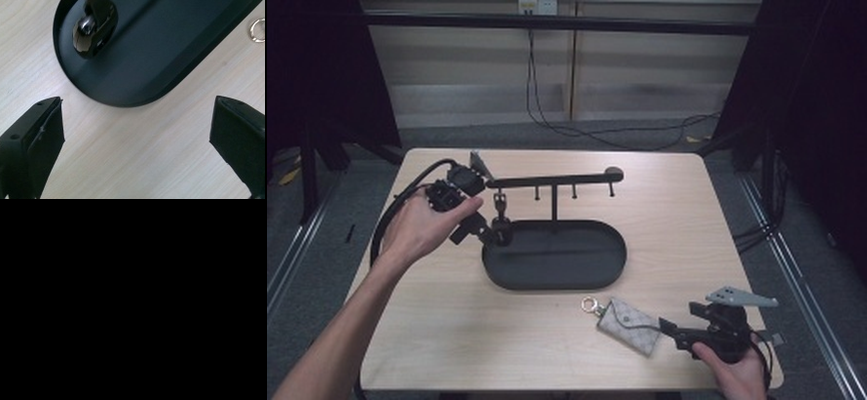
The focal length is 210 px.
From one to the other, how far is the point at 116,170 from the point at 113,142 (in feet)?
0.11

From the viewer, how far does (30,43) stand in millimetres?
232

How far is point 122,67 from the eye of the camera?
0.823 feet

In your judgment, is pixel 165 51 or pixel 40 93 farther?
pixel 165 51

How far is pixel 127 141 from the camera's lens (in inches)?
10.08

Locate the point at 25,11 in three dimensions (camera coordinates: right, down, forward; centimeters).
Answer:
(-12.3, -10.1, 23.0)

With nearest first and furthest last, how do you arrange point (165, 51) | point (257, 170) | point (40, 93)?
point (257, 170)
point (40, 93)
point (165, 51)

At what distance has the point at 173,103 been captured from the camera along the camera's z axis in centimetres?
26.3

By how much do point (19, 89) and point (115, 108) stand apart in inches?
4.46

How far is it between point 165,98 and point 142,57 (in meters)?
0.06

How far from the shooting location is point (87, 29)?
0.515ft

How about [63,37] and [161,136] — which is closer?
[63,37]

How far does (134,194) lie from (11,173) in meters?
0.22

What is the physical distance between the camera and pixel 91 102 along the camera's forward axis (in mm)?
247

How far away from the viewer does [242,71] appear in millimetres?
276

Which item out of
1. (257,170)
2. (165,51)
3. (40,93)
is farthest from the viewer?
(165,51)

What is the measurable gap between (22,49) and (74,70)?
6.4 centimetres

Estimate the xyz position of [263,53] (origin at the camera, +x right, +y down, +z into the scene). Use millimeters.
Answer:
(166, -59, 279)

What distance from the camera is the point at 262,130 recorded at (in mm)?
72

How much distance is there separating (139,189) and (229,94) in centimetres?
16.4

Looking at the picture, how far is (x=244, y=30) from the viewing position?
27.4cm

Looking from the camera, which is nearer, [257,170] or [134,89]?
[257,170]

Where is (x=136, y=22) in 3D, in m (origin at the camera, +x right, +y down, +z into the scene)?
(0.004, -0.092, 0.250)
